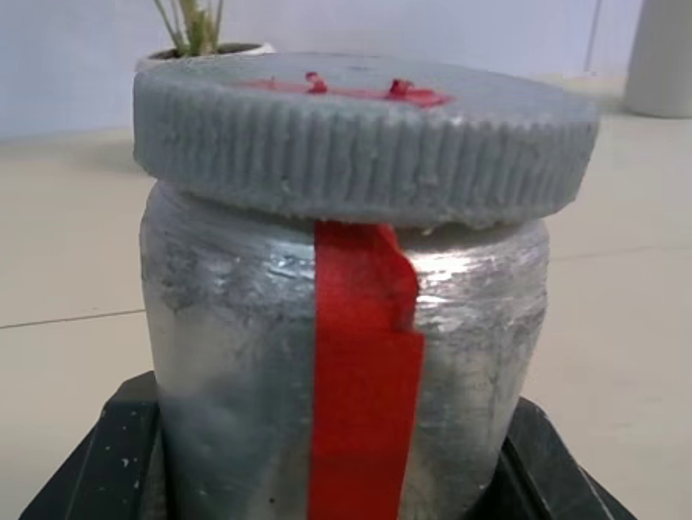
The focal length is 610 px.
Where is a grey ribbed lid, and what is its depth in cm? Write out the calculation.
Position in the image: (487, 158)
Endpoints: (134, 122), (589, 156)
Apparent size = sqrt((589 - 134)^2 + (156 - 122)^2) = 456 px
Real size: about 4.4 cm
Distance from the camera = focal length * real size / apparent size = 610 * 4.4 / 456 = 5.9 cm
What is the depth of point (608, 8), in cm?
59.6
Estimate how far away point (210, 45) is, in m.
0.507
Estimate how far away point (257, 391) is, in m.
0.059
